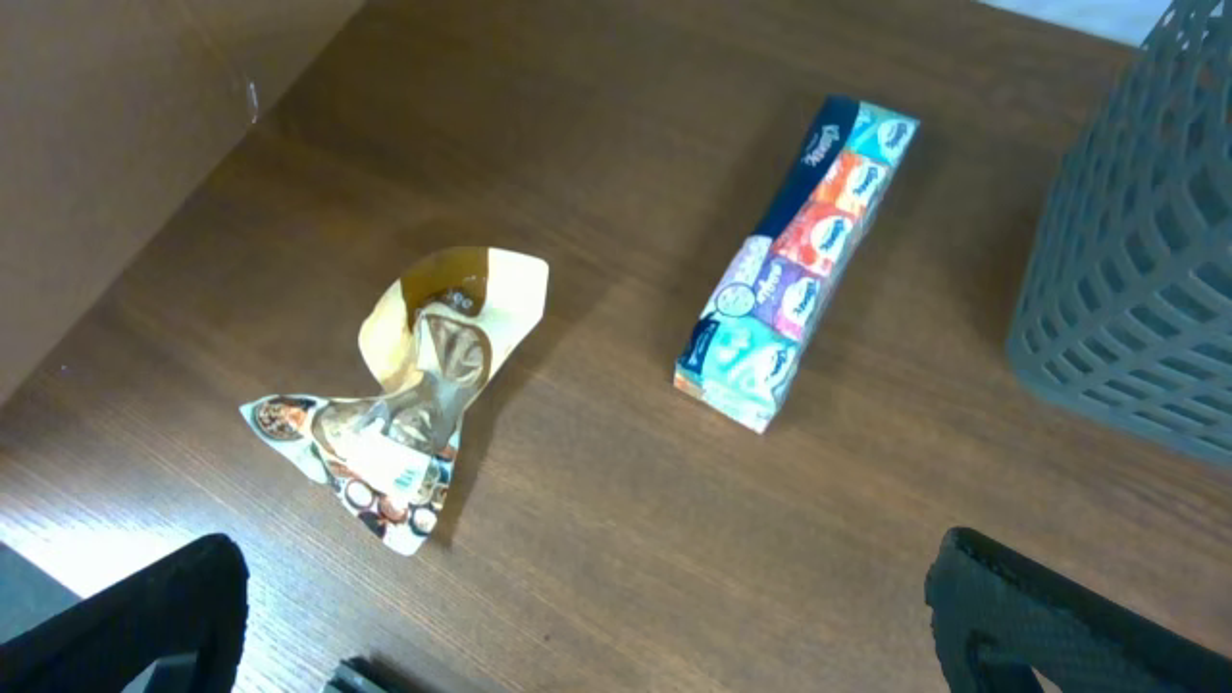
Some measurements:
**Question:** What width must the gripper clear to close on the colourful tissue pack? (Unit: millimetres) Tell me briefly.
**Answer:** Approximately 65 millimeters.

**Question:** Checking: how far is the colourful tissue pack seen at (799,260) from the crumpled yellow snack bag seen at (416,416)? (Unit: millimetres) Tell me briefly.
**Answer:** approx 280 millimeters

